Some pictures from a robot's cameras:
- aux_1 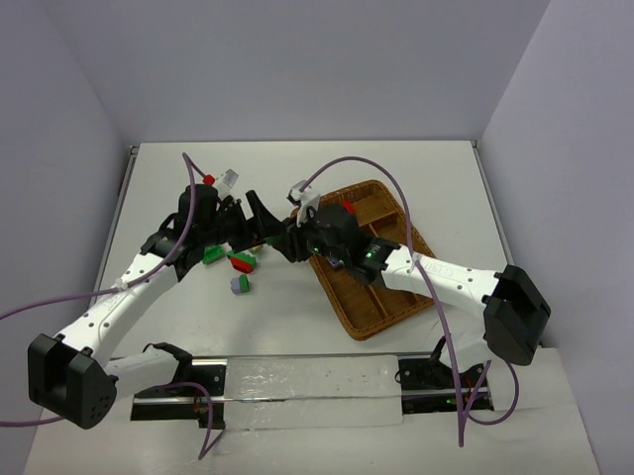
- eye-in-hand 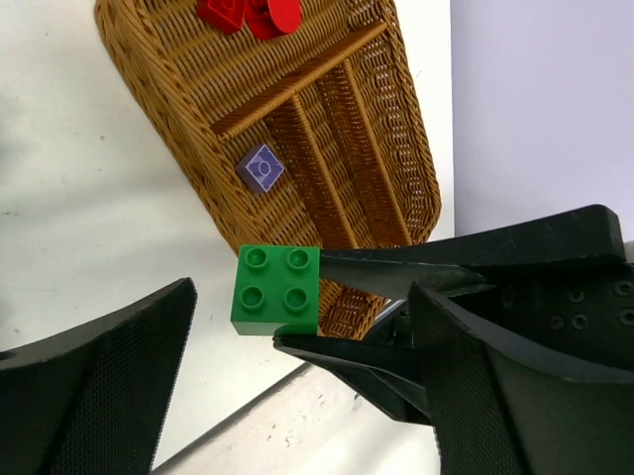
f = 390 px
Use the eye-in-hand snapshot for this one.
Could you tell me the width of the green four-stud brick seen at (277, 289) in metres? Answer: 0.032
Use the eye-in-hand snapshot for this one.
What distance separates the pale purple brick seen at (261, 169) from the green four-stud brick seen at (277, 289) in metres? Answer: 0.228
